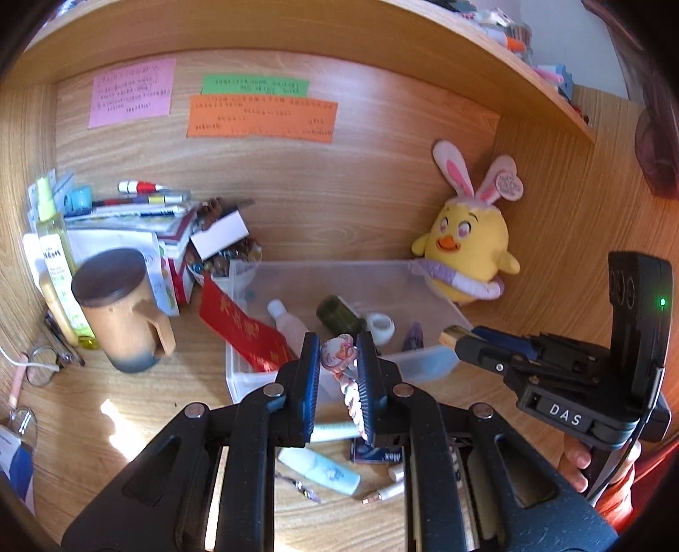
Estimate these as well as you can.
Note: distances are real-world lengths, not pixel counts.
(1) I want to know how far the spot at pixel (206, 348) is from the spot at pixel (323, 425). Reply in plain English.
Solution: Looks like 160 mm.
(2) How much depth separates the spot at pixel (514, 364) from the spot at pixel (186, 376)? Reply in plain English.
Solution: Approximately 104 mm.
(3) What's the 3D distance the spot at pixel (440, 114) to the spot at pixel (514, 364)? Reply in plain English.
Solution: Around 399 mm.
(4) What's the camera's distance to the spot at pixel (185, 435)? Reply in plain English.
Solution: 53 mm from the camera.
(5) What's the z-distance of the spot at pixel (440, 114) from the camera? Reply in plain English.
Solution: Maybe 353 mm.
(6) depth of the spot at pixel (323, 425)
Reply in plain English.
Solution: Around 212 mm.
